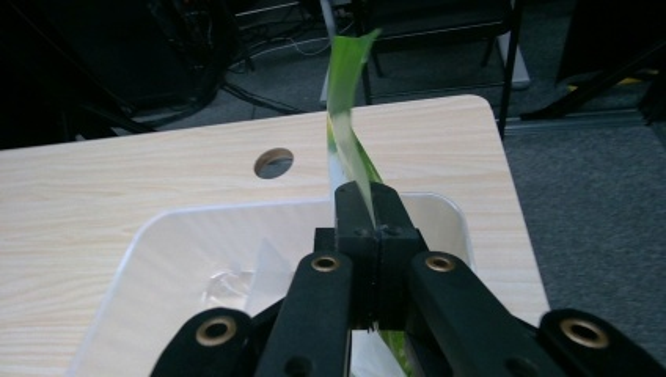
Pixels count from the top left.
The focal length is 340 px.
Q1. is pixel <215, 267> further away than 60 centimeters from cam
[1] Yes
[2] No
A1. 2

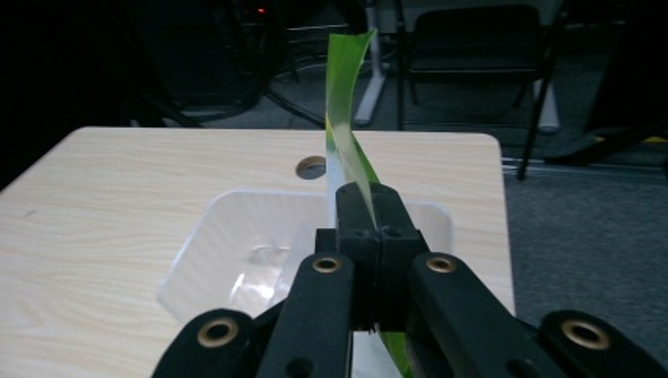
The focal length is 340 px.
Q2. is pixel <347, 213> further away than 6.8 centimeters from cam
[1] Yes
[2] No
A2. 1

